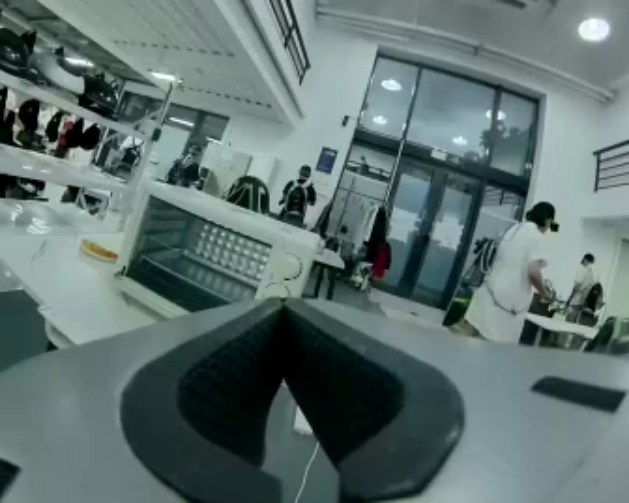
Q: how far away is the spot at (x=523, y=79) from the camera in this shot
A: Approx. 4026 millimeters.
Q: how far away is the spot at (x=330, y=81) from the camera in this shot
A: Approx. 4444 millimeters.
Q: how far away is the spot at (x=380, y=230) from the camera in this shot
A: Approx. 4481 millimeters.
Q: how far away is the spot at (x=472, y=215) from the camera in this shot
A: Approx. 4728 millimeters.
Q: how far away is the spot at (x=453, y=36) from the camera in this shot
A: Approx. 3774 millimeters.
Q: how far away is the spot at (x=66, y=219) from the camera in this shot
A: Approx. 1534 millimeters.
